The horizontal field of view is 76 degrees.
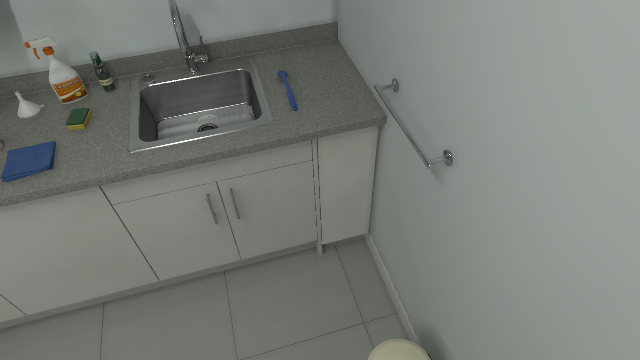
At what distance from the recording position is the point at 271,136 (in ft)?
4.92

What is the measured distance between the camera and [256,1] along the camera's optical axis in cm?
174.1

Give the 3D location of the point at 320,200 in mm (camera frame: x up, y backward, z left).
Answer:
(-93, -1876, -2)

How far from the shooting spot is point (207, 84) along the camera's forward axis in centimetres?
181.2

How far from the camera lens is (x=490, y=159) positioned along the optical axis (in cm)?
97.4

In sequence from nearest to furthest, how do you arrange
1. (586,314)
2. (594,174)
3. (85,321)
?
(594,174)
(586,314)
(85,321)

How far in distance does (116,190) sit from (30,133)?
0.41 meters

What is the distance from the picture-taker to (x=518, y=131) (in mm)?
855

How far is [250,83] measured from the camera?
1818mm

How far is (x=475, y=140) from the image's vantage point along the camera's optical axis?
1018 millimetres

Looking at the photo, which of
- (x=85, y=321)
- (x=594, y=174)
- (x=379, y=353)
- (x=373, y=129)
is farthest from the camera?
(x=85, y=321)

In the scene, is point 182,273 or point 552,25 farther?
point 182,273

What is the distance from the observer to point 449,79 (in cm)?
107.1

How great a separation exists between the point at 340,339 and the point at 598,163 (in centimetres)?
148.9

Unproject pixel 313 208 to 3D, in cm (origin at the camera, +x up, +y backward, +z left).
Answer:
(-13.2, -190.2, 3.0)

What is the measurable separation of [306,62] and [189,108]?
0.57m

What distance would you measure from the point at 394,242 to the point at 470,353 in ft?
1.96

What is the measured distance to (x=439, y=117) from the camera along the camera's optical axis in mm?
1169

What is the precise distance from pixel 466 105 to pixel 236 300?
1510 mm

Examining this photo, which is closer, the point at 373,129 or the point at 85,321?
the point at 373,129

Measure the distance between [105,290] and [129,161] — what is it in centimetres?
80.8

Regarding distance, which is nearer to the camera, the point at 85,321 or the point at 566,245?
the point at 566,245

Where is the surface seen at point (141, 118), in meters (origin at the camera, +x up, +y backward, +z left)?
(0.243, -1.626, 0.704)
